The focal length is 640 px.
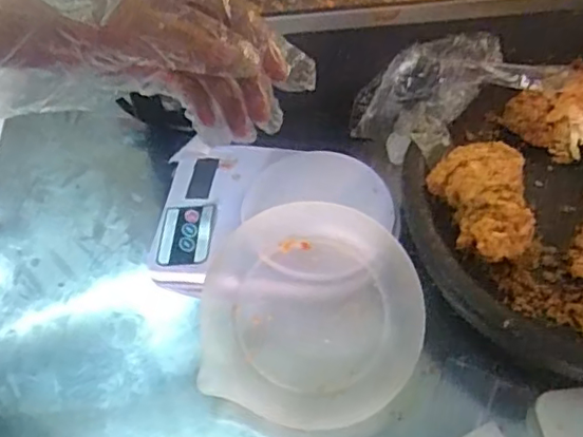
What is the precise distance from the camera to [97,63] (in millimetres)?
307

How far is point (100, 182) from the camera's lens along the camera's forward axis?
579mm

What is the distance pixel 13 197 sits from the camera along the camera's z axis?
57.8 cm

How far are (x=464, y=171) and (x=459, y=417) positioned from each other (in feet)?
0.58

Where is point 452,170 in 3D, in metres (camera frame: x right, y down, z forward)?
(0.121, -0.037, 0.480)

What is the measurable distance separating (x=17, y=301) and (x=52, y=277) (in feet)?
0.11

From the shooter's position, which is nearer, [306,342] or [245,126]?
[245,126]

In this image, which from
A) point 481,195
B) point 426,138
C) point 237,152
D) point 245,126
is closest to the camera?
point 245,126

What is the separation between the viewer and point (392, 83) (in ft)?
1.74

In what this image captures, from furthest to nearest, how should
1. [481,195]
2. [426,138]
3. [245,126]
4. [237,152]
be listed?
[237,152] → [426,138] → [481,195] → [245,126]

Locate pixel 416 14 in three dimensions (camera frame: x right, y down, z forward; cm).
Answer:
(10.4, -17.1, 52.4)

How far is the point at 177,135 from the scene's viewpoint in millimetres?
609

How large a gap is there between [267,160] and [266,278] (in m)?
0.12

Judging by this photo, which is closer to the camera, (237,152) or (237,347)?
(237,347)

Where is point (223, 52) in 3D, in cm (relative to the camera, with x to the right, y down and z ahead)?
(-3.4, -8.4, 31.6)

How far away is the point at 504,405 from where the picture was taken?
462 mm

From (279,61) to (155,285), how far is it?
0.836 feet

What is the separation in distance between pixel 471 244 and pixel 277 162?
0.18 m

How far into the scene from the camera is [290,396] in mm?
468

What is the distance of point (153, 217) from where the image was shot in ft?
1.84

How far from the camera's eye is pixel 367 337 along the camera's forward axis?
1.542 ft

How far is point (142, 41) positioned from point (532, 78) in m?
0.34

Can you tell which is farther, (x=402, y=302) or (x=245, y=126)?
(x=402, y=302)
